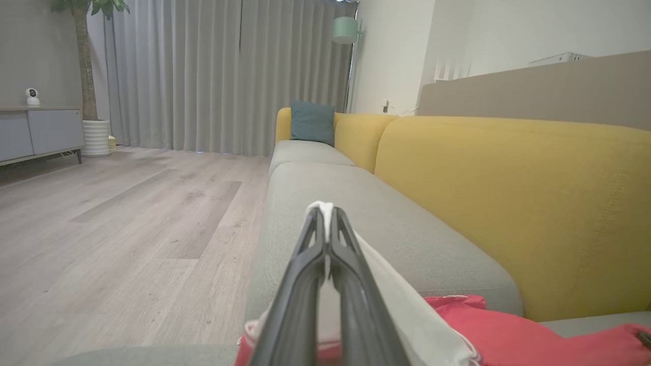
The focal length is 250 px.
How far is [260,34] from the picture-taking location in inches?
119.15

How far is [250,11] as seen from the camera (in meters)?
2.937

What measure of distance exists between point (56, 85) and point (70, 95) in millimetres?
183

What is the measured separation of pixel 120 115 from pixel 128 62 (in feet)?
2.119

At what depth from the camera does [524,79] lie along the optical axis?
915 mm

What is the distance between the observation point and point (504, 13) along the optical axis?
130.8 centimetres

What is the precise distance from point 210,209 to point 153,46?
265.3cm

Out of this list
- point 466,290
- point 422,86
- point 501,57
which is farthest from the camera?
point 422,86

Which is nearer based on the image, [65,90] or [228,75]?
[65,90]

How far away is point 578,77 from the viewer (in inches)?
28.82

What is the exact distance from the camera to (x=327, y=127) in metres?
2.548

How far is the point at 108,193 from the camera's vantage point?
1590 millimetres

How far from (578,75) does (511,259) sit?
2.129 ft

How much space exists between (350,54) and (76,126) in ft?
9.990

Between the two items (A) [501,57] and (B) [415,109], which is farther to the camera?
(B) [415,109]

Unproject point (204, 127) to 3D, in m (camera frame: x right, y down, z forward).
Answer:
(-1.578, -0.878, 3.219)

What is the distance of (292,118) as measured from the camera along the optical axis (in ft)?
8.257

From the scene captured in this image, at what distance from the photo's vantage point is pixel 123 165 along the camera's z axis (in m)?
2.234

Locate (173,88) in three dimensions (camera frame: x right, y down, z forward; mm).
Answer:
(-1887, -1316, 3028)

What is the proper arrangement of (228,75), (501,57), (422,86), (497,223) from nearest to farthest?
(497,223), (501,57), (422,86), (228,75)

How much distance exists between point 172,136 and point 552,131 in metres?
3.689

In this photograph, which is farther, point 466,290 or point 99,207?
point 99,207

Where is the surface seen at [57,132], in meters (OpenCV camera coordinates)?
(-2.132, -0.495, 1.864)
